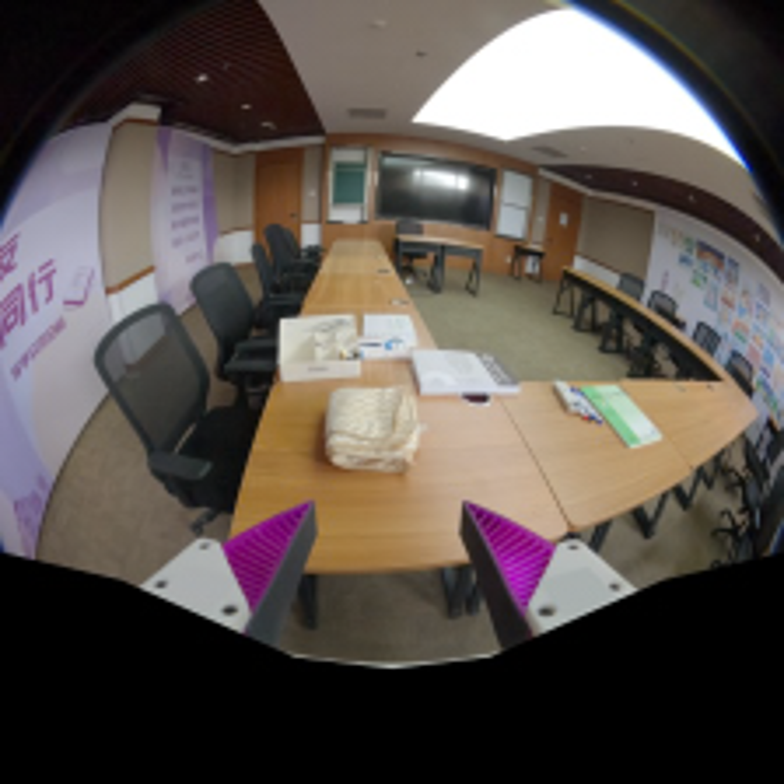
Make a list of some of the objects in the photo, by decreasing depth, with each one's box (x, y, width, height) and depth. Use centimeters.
1. wooden door: [542, 182, 39, 98]; 519.4 cm
2. black television screen: [374, 154, 123, 74]; 485.4 cm
3. black office chair: [396, 217, 34, 59]; 462.5 cm
4. wooden door: [256, 150, 45, 92]; 436.8 cm
5. black office chair: [598, 273, 46, 81]; 341.8 cm
6. purple banner: [150, 130, 67, 182]; 260.2 cm
7. black office chair: [262, 224, 56, 70]; 237.7 cm
8. black office chair: [252, 242, 52, 94]; 187.7 cm
9. black office chair: [189, 262, 87, 144]; 109.4 cm
10. white book: [357, 315, 59, 45]; 96.8 cm
11. white box: [276, 315, 84, 67]; 83.0 cm
12. white book: [413, 350, 105, 46]; 82.1 cm
13. black office chair: [94, 304, 165, 232]; 79.8 cm
14. green book: [581, 385, 81, 63]; 78.6 cm
15. folded beige cloth: [326, 388, 94, 84]; 57.2 cm

